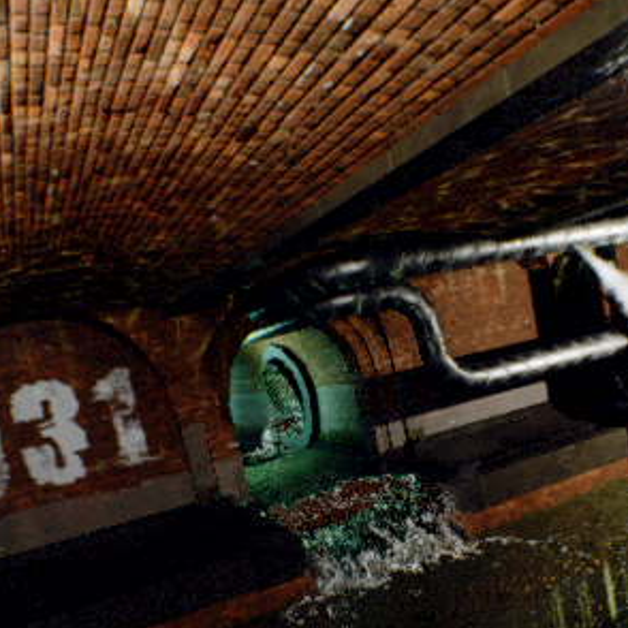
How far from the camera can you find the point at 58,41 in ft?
11.2

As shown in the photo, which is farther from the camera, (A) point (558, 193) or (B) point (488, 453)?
(B) point (488, 453)

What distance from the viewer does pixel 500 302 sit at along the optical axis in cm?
1711

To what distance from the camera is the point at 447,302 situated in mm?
16497

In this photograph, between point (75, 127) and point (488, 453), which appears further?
point (488, 453)

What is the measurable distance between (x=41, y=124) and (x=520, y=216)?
25.7ft

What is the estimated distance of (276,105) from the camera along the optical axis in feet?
14.2

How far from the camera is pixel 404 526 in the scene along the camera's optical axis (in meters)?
12.9

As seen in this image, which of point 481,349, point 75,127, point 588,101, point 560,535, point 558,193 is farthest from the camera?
point 481,349

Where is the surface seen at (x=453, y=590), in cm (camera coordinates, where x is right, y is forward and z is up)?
(287, 1302, -567)

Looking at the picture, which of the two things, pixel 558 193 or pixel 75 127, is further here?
pixel 558 193

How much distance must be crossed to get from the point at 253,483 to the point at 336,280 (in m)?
10.2

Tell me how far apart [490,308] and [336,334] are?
4.17 meters

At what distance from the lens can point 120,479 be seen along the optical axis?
13.1 meters

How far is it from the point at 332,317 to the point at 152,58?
9400 millimetres

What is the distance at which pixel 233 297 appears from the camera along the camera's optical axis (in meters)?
13.1

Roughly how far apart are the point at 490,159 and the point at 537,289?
10958 mm

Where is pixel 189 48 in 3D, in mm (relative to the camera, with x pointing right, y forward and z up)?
(-587, 3644, 1230)

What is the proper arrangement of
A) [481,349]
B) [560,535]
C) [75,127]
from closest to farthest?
1. [75,127]
2. [560,535]
3. [481,349]

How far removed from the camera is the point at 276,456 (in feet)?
73.0

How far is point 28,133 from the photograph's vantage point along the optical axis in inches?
172

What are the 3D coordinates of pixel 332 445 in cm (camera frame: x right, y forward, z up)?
(55, 1926, -388)

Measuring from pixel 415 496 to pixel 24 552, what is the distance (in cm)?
742
